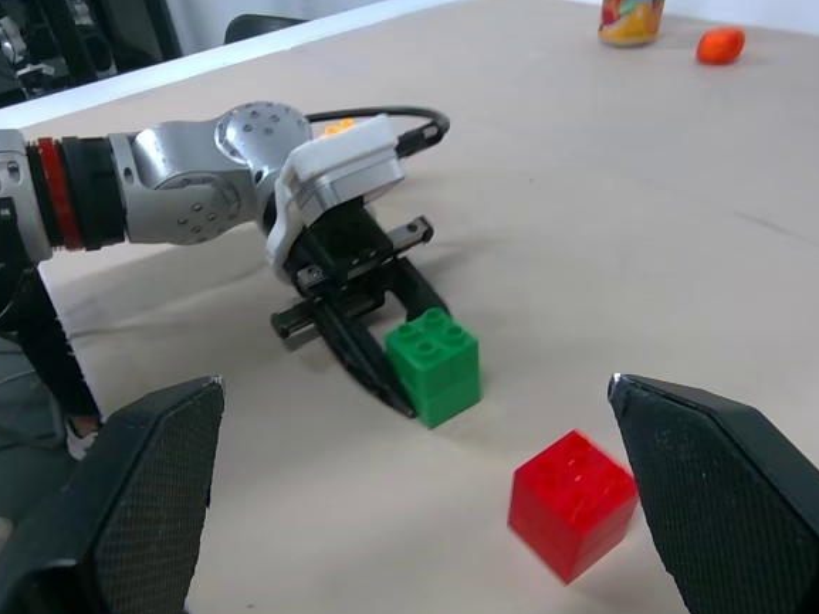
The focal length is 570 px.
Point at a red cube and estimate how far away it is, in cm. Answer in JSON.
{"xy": [571, 501], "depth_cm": 17.7}
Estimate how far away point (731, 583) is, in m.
0.069
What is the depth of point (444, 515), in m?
0.218
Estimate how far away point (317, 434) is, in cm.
25.5
